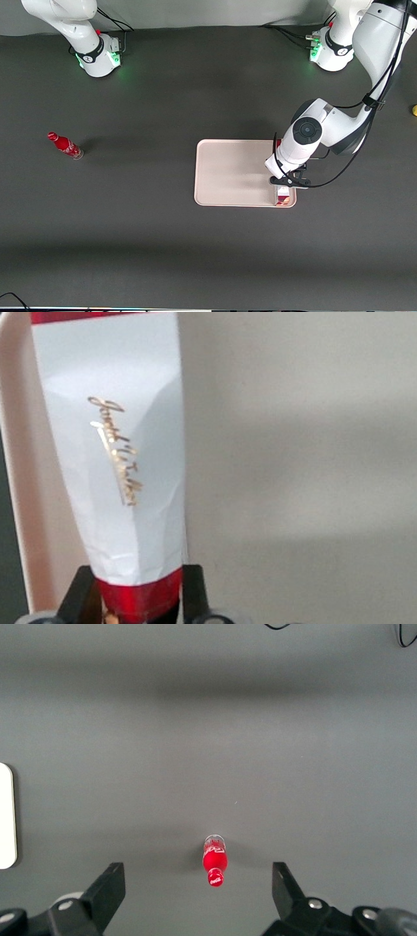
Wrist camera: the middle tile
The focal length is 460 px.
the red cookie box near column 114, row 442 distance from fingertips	68 millimeters.
